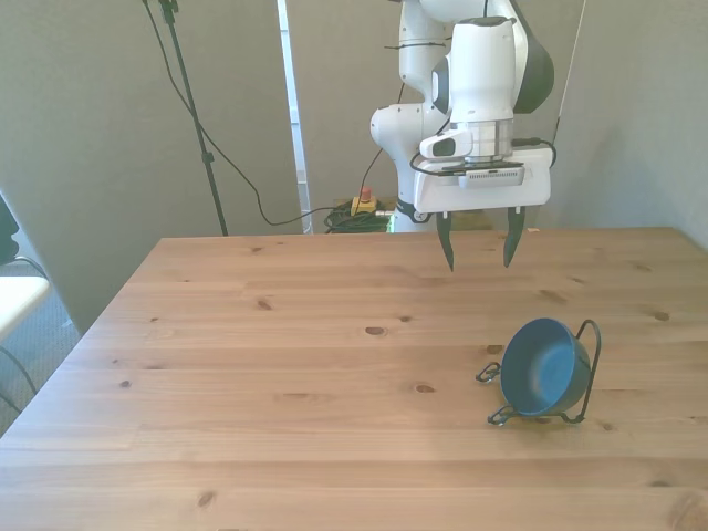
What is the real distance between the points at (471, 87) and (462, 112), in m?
0.033
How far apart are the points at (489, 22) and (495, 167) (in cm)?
18.1
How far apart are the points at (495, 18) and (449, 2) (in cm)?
22.1
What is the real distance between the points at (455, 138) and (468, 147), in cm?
2.2
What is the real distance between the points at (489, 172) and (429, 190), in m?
0.088
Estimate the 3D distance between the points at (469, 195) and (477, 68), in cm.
17.0
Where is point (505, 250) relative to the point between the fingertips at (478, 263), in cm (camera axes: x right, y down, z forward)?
3.8, -2.1, -1.2
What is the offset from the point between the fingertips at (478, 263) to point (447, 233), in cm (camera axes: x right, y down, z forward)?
-5.5, -4.5, -2.7
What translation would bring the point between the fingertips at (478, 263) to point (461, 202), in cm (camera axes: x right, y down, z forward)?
-3.9, -8.9, -5.2
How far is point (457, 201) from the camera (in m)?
0.638
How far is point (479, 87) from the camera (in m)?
0.560
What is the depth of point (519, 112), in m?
0.676
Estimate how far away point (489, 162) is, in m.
0.603
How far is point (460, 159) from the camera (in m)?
0.616
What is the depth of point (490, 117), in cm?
57.1
